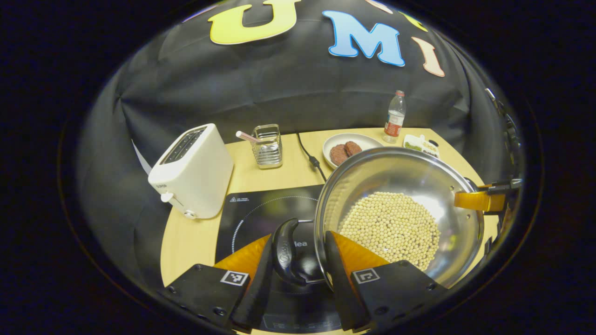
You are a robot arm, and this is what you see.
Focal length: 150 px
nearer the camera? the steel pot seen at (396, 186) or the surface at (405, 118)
the steel pot seen at (396, 186)
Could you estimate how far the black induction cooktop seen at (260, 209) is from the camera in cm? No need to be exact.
28 cm
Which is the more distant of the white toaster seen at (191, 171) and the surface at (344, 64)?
the surface at (344, 64)
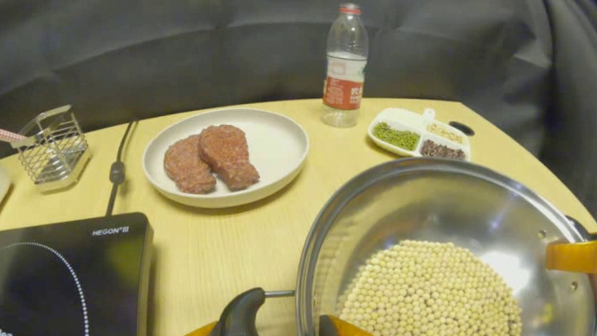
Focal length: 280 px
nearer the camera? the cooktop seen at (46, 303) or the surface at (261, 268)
the cooktop seen at (46, 303)
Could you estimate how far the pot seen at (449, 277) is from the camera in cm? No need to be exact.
21 cm
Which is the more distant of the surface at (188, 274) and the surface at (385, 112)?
the surface at (385, 112)
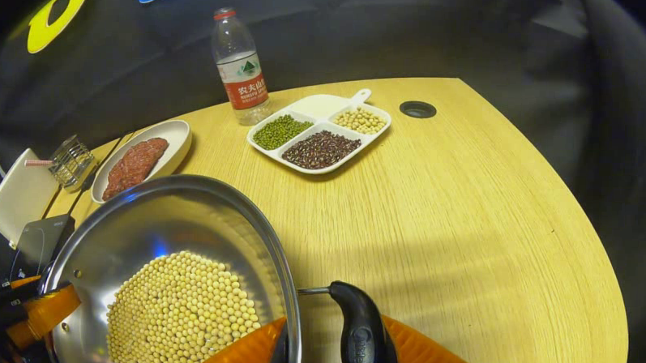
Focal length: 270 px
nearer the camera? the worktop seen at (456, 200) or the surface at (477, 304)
the surface at (477, 304)
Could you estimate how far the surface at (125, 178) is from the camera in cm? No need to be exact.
32 cm
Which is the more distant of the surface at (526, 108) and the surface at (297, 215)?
the surface at (526, 108)
